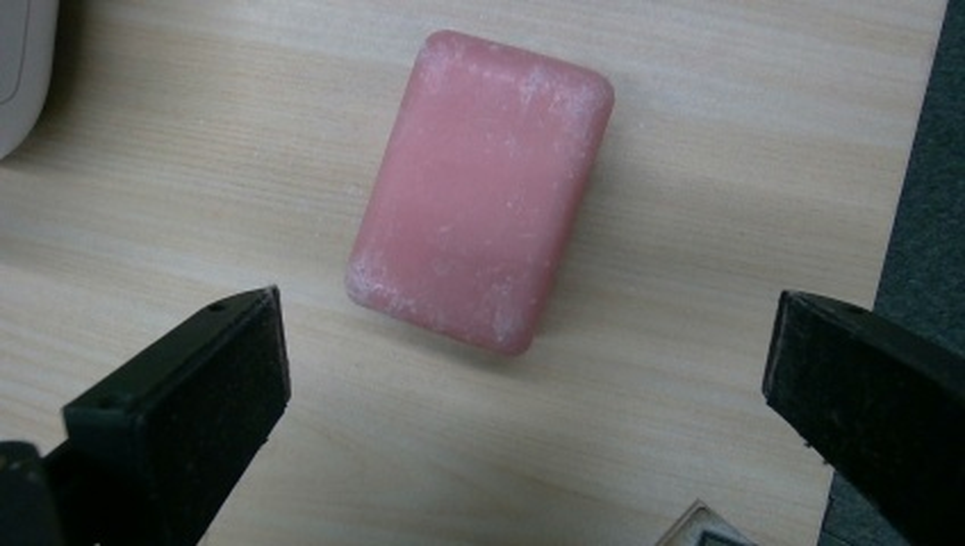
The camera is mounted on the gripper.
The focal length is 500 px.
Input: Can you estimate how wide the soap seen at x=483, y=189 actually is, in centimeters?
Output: About 5.2 centimeters.
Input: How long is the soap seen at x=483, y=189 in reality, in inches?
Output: About 3.0 inches.
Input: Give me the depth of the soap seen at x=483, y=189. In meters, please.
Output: About 0.125 meters.
